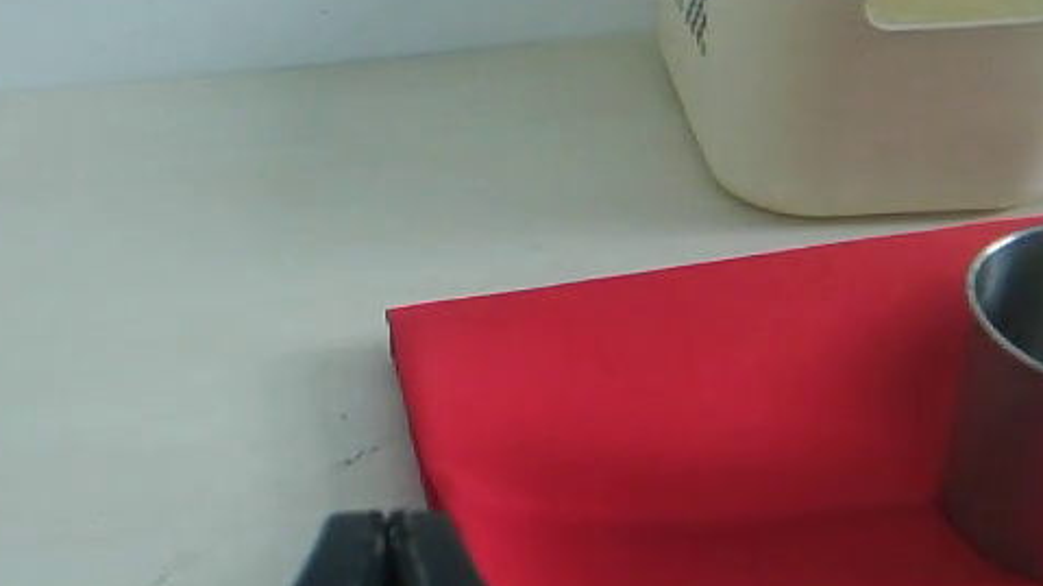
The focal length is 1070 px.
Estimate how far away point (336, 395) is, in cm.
41.2
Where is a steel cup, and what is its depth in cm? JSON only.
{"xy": [1022, 397], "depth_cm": 28.1}
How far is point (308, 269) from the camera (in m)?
0.487
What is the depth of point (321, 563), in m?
0.100
